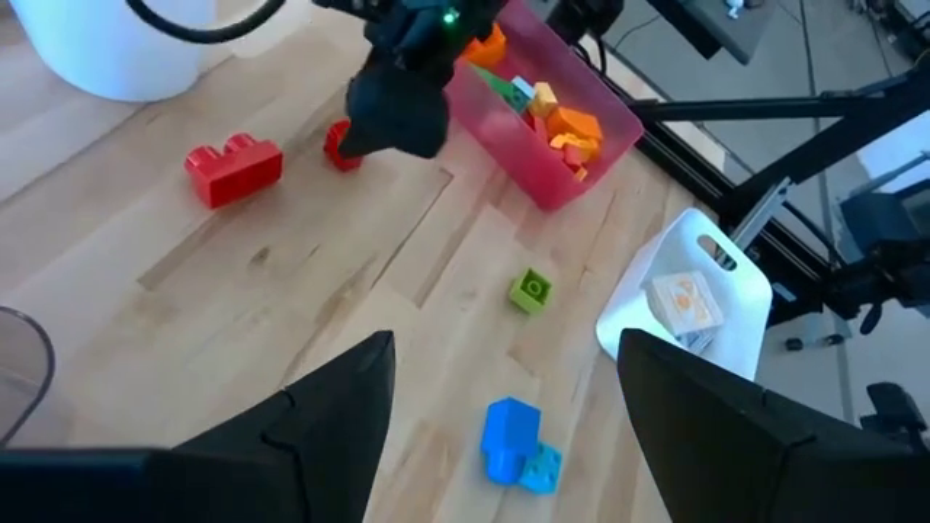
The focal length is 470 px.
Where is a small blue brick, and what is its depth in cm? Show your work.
Position in the image: (544, 465)
Edge pixels: (534, 491), (552, 448)
Size in the image = √((552 - 534)² + (491 - 448)²) = 47 px
Actual size ≈ 3.5 cm
Distance = focal length · actual size / size in the image = 470 · 3.5 / 47 = 35.0 cm
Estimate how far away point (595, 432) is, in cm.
43.3
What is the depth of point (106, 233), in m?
0.320
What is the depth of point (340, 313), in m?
0.373
